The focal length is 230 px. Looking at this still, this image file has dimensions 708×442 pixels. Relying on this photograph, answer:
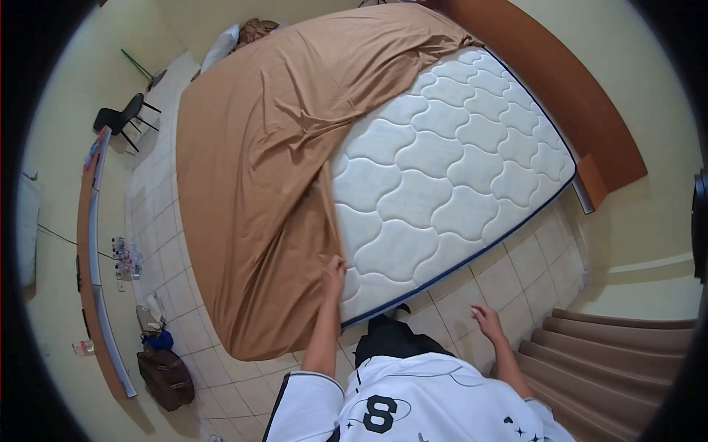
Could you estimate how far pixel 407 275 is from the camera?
2.444 ft

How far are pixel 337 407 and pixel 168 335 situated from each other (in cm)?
190.9

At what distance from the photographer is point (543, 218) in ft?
4.189

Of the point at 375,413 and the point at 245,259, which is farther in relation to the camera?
the point at 245,259

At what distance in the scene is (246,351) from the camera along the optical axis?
2.248ft

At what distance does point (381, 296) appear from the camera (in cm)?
72.1

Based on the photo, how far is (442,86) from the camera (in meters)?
0.909

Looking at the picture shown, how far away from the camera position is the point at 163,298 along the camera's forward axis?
120.9 centimetres

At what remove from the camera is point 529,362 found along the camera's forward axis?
848mm

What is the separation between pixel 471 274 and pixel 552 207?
91.3 centimetres

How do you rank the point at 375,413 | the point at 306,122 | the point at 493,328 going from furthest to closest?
the point at 306,122 > the point at 493,328 > the point at 375,413

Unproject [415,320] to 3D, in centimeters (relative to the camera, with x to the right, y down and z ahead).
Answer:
(29.6, 54.2, 119.4)

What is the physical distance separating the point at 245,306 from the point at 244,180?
48.9 centimetres

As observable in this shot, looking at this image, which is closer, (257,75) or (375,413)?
(375,413)

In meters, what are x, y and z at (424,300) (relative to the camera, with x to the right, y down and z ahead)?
(0.347, 0.426, 1.219)

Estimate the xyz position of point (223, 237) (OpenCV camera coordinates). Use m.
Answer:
(-0.545, 0.048, 0.764)

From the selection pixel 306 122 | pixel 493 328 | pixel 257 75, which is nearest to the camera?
pixel 493 328

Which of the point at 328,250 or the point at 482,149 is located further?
the point at 482,149

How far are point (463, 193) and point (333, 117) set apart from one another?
591 millimetres

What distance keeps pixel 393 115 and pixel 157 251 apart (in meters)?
2.020

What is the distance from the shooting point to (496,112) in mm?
890

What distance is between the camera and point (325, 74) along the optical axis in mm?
879

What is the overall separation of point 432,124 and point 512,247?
0.968 m
